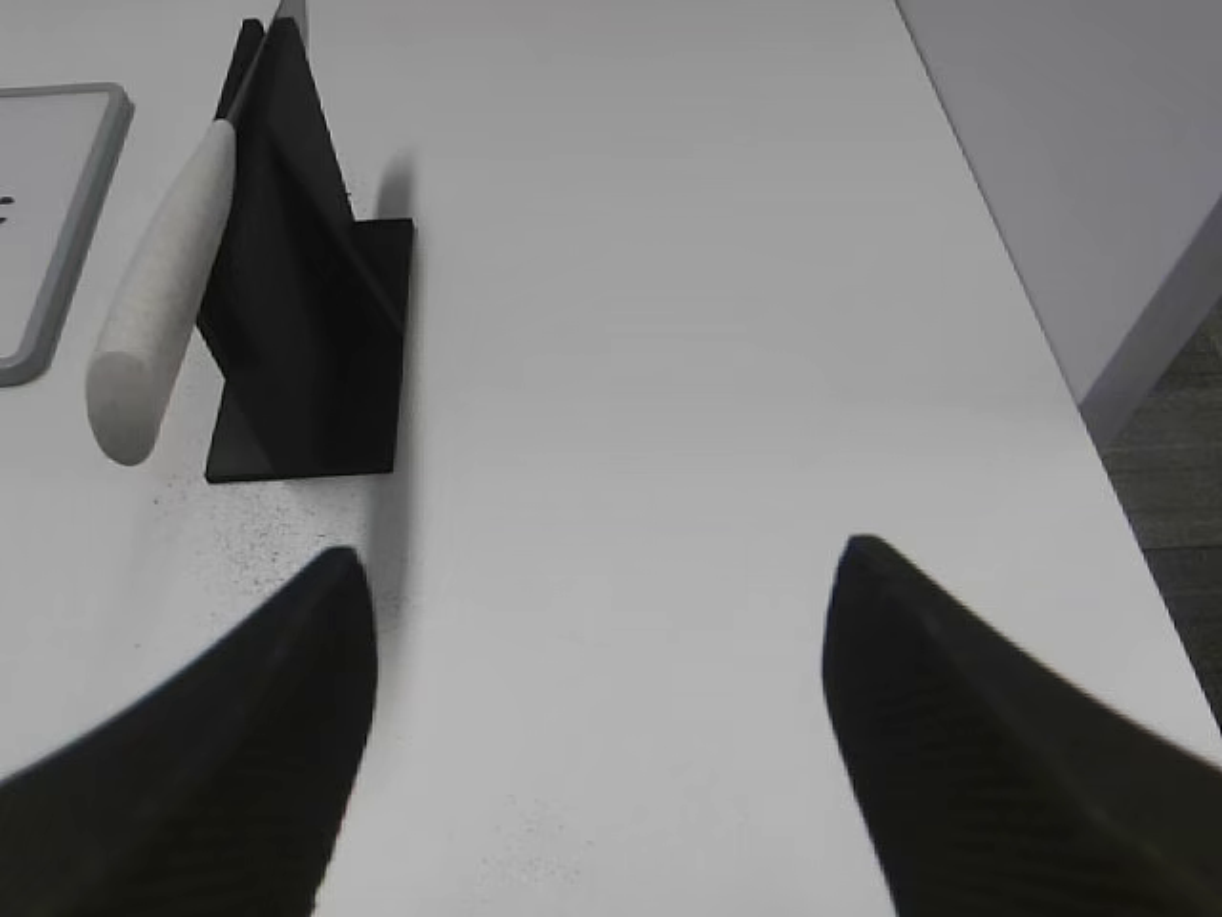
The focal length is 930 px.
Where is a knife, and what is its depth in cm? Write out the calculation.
Position in the image: (165, 295)
Endpoints: (146, 234), (214, 257)
Size in pixels = sqrt((214 - 146)^2 + (257 - 234)^2) = 72 px
Actual size: about 2.1 cm
Depth = focal length * actual size / size in pixels = 930 * 2.1 / 72 = 27.1 cm
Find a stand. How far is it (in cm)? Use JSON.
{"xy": [306, 325], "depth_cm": 38.0}
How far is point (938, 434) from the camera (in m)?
0.402
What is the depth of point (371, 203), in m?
0.495
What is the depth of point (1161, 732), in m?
0.330
